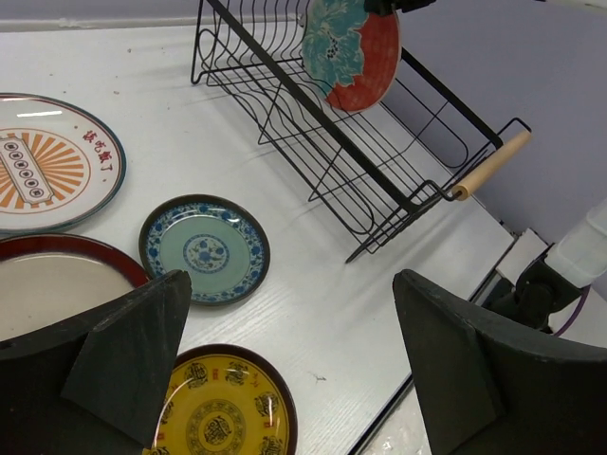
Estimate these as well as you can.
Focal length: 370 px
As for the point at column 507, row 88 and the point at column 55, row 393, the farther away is the point at column 507, row 88.
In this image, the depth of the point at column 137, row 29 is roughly 24.5 inches.
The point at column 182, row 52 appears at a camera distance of 25.0 inches.
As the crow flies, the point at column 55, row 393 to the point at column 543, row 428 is 3.4 inches.
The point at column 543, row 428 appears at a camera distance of 2.4 inches.
